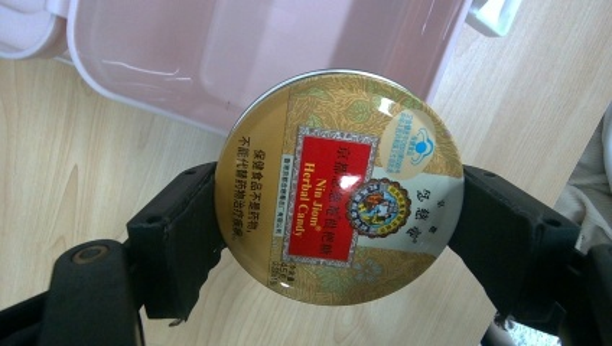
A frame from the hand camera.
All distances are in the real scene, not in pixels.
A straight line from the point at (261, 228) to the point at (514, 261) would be 63 mm long.
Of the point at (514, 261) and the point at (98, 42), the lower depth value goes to the point at (514, 261).
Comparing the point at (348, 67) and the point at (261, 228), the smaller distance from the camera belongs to the point at (261, 228).
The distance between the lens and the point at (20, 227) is 296 mm.
